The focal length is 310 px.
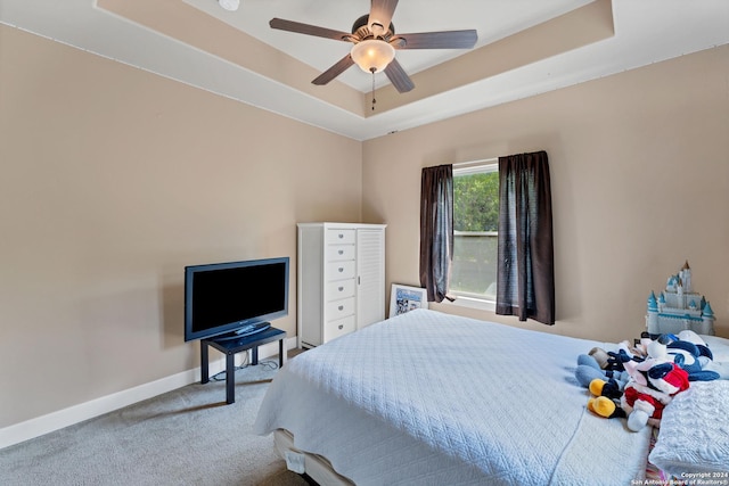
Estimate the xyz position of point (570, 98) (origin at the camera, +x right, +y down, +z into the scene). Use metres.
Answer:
(1.81, -1.27, 2.73)

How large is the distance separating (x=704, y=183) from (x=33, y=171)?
4.60 m

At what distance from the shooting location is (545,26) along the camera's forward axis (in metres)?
2.32

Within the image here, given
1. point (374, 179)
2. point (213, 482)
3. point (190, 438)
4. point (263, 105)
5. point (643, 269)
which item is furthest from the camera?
point (374, 179)

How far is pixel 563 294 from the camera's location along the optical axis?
2816 millimetres

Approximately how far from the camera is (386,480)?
1.15 m

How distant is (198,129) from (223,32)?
2.79 ft

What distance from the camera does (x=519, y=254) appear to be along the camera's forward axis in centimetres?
292

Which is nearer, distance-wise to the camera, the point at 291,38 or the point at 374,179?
the point at 291,38

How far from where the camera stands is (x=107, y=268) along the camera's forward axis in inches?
91.9

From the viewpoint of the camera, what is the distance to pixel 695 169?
88.2 inches

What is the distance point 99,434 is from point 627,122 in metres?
4.48

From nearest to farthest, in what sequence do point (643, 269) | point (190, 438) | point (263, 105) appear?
point (190, 438), point (643, 269), point (263, 105)

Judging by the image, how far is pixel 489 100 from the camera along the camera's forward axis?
308 cm

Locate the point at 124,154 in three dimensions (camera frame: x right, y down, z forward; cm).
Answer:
(-186, -69, 241)

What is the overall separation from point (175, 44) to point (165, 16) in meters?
0.16

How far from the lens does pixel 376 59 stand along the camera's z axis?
187 cm

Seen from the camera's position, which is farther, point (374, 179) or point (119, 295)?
point (374, 179)

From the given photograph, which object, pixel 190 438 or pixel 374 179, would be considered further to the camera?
pixel 374 179

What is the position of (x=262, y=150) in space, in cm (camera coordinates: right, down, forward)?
(-107, -97, 327)

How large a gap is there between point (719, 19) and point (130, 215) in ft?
13.8

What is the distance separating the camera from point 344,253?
3.52 metres

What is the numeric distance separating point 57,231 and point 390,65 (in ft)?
8.33
